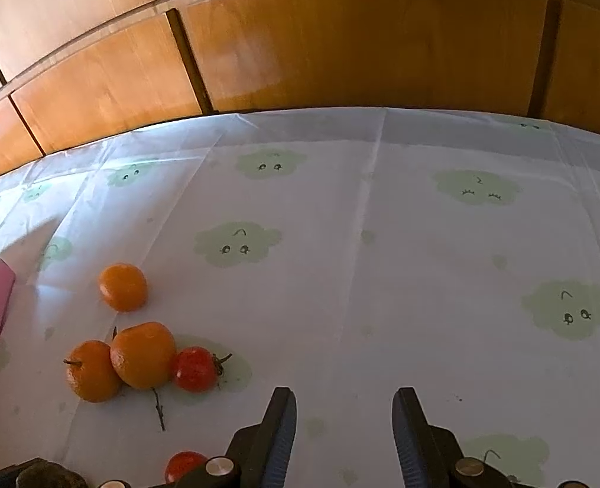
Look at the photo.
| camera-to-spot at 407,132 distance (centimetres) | 31.4 |
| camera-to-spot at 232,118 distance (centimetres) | 38.8 |
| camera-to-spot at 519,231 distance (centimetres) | 22.3 |
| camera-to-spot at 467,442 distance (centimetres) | 14.5 |
